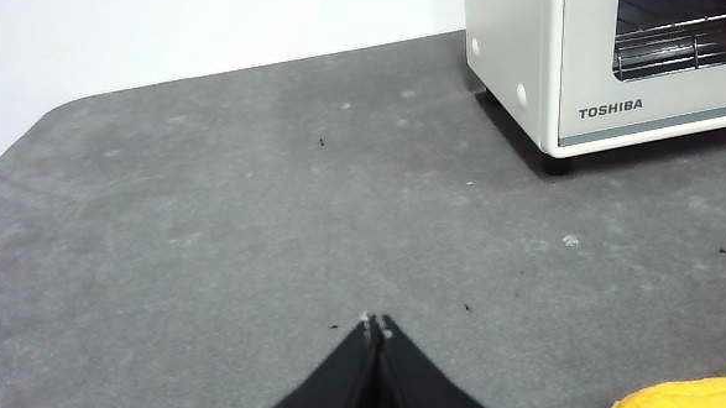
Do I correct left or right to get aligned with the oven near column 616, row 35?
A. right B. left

A

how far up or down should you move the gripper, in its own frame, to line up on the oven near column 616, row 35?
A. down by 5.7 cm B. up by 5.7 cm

B

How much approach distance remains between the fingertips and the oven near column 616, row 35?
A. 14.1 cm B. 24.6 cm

B

